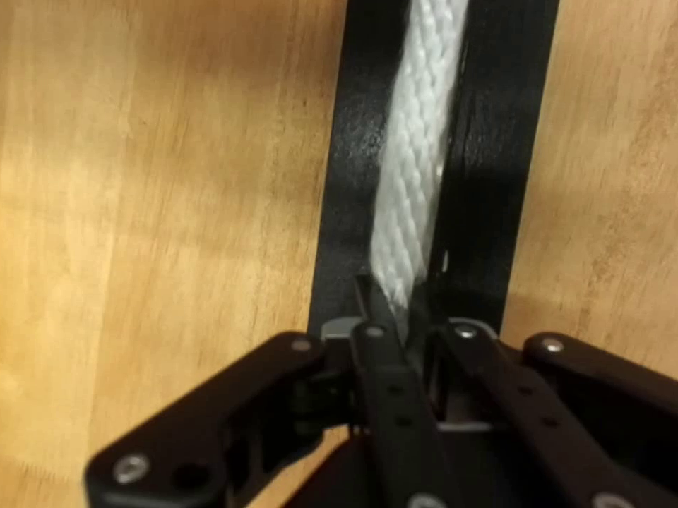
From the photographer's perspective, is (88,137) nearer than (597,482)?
No

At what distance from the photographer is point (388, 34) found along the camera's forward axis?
17.7 cm

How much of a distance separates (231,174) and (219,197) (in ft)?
0.042

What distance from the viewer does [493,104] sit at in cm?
17.5

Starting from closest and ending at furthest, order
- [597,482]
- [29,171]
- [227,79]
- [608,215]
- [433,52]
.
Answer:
[597,482]
[433,52]
[608,215]
[227,79]
[29,171]

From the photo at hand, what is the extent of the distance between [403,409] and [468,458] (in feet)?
0.043

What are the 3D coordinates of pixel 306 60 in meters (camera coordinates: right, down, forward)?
(-0.016, -0.090, 0.241)

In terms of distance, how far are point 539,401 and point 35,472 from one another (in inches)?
12.36

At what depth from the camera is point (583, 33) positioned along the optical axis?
0.720 ft

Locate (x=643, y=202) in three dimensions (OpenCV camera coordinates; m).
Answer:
(0.124, -0.021, 0.223)

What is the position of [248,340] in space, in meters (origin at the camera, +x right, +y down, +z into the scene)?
(-0.047, 0.044, 0.262)

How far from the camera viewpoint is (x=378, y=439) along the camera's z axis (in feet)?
0.275

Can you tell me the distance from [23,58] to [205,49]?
0.106 meters

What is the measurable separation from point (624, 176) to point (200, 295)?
0.658 feet

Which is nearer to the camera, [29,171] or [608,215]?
[608,215]

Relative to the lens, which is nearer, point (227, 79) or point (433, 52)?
point (433, 52)

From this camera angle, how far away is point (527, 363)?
0.402ft

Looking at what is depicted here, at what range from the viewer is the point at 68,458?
292 mm

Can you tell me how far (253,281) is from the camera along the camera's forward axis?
0.846ft

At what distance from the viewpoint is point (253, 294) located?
0.259 meters

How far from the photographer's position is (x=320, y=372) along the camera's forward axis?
11.8cm

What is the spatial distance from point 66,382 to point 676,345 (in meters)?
0.304

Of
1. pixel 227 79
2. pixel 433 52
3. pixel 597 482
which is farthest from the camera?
pixel 227 79
